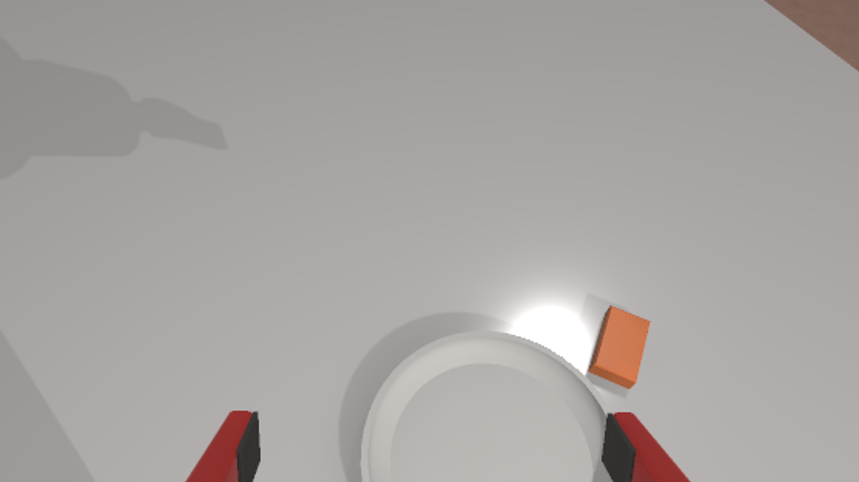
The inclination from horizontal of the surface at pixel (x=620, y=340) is 0 degrees.
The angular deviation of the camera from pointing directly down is 35 degrees.
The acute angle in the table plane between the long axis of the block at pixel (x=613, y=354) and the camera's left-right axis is 66 degrees.
